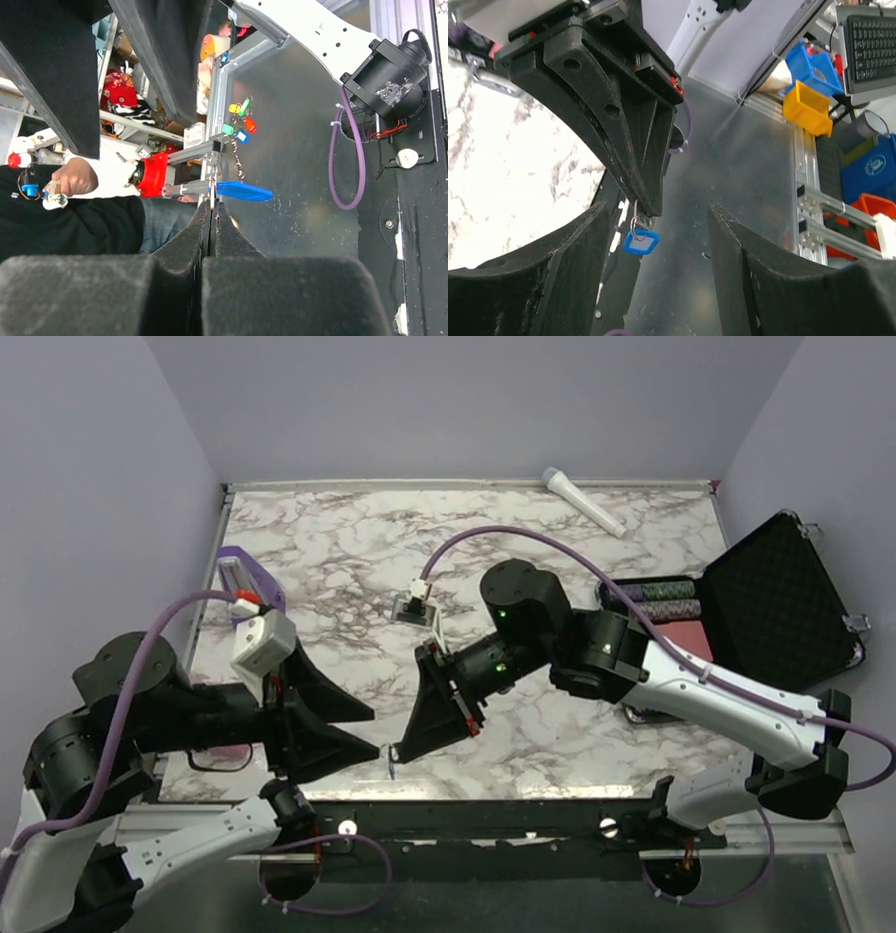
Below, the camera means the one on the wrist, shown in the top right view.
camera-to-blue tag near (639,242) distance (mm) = 212
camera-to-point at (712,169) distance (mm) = 748
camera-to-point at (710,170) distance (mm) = 745
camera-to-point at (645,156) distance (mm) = 200
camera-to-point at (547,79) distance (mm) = 152
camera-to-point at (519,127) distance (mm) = 594
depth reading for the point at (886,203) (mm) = 1759
